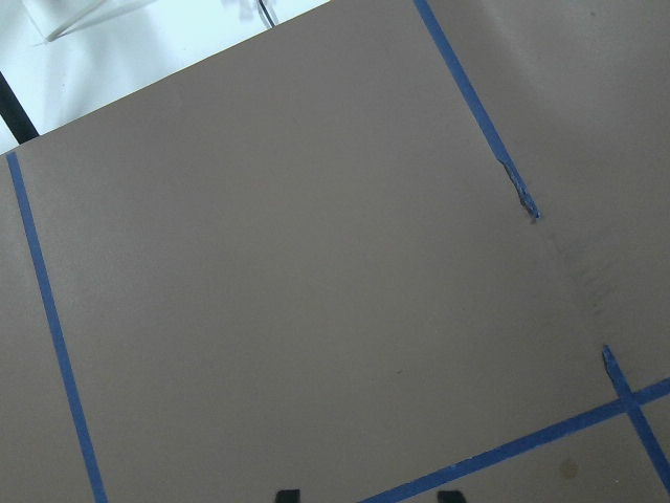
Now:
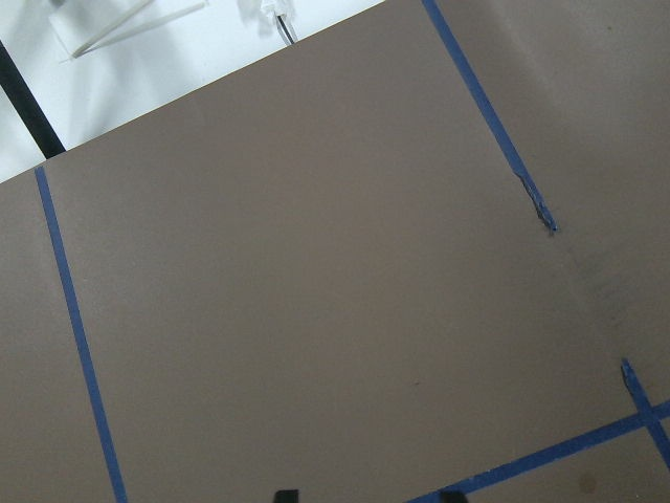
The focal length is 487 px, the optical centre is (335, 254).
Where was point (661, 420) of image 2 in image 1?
[641, 406]
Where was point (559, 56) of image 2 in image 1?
[543, 41]
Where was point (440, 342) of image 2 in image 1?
[422, 329]
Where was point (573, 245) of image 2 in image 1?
[555, 232]
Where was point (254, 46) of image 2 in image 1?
[235, 30]
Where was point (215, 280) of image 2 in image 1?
[194, 268]
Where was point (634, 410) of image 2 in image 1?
[615, 396]
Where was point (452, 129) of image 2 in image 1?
[435, 114]
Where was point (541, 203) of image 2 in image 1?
[524, 190]
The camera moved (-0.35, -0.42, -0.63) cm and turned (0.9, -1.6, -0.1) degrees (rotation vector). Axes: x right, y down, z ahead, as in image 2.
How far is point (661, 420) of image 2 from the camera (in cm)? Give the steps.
Match in image 1: (641, 406)
Lens distortion: small
Without the rotation = (641, 406) rotated by (-0.9, 1.6, 0.1) degrees = (662, 418)
Parallax in y = 418 - 420 = -2 px, too small to triangulate
Depth by eye: about 34.0 cm
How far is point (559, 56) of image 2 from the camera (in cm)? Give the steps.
Match in image 1: (543, 41)
Lens distortion: small
Without the rotation = (543, 41) rotated by (-0.9, 1.6, 0.1) degrees = (558, 48)
Parallax in y = 48 - 56 = -8 px, too small to triangulate
Depth by eye: about 40.8 cm
